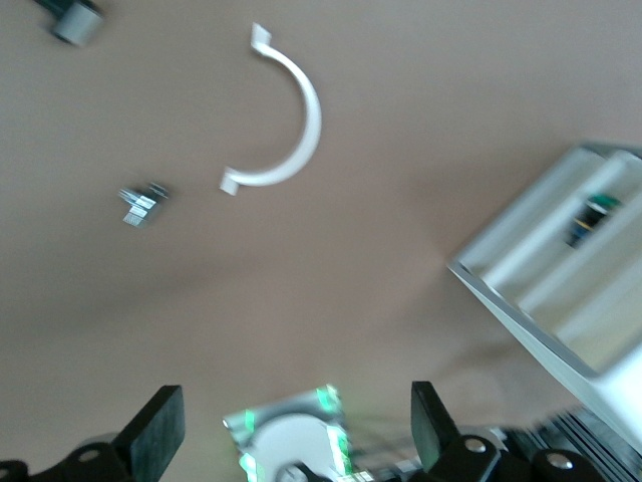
Distance from the end of the fingers to the white curved strip, please. In centimetres, please.
Answer: 37.8 centimetres
